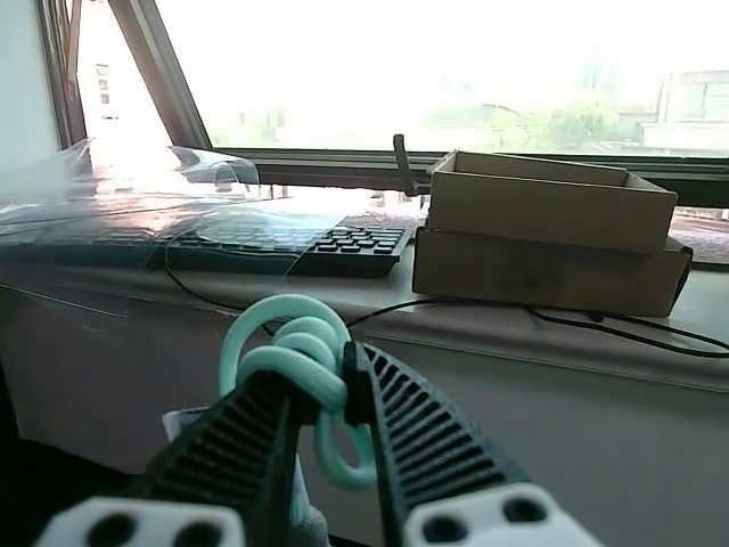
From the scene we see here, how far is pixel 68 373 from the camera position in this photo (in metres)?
0.571

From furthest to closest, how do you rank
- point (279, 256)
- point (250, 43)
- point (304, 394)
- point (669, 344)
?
point (250, 43) → point (279, 256) → point (669, 344) → point (304, 394)

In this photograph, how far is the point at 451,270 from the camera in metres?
0.365

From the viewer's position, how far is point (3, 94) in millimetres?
605

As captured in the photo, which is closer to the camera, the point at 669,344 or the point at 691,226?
the point at 669,344

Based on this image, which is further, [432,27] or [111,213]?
[432,27]

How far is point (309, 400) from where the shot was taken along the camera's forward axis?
0.397 ft

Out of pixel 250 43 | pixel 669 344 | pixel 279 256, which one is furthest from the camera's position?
pixel 250 43

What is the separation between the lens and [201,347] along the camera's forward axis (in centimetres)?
47.9

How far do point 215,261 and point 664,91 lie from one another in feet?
1.815

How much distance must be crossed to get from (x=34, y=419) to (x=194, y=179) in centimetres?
36.1

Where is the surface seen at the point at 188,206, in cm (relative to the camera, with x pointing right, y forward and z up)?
(-19.2, 52.4, 6.8)

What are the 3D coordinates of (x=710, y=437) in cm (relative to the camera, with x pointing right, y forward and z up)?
(22.3, 34.4, -10.9)

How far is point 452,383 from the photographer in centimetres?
39.5

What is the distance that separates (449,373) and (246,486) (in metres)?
0.317

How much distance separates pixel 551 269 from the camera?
0.352 m

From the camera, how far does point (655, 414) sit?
351 mm

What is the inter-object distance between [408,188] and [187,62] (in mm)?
406

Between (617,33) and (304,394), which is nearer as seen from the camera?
(304,394)

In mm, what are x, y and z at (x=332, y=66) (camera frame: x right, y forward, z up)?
(-64, 732, 294)

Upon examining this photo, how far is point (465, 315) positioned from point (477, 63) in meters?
0.430

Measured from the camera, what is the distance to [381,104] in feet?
2.410

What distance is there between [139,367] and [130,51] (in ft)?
1.627
